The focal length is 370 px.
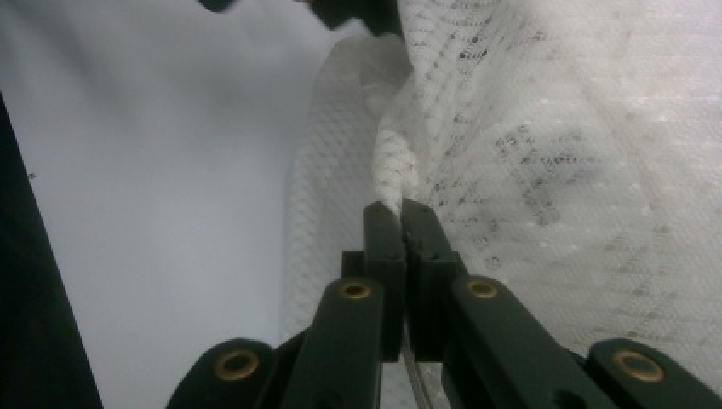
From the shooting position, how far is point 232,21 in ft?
0.800

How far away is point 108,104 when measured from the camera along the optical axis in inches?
8.21

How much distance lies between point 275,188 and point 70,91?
0.427ft

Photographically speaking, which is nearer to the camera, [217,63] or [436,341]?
[436,341]

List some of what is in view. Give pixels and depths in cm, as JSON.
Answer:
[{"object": "netting", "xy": [395, 171], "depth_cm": 13.0}]

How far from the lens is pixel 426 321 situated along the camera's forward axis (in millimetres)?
79

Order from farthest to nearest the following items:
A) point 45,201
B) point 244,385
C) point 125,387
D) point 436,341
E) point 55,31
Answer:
point 55,31, point 45,201, point 125,387, point 436,341, point 244,385

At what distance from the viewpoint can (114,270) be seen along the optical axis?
0.177 meters

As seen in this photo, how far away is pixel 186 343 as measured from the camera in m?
0.168

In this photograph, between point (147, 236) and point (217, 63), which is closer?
point (147, 236)

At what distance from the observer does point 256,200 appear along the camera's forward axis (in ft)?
0.651

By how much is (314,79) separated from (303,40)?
0.033m

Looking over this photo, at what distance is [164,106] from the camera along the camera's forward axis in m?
0.213

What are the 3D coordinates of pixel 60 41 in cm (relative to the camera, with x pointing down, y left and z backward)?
(-9.7, 17.9, -21.9)

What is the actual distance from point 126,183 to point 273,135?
0.081 m

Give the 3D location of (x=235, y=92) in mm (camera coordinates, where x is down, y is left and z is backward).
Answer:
(-67, 75, -222)

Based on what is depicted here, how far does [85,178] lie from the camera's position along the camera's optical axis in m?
0.192

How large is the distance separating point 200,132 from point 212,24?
8.2 centimetres
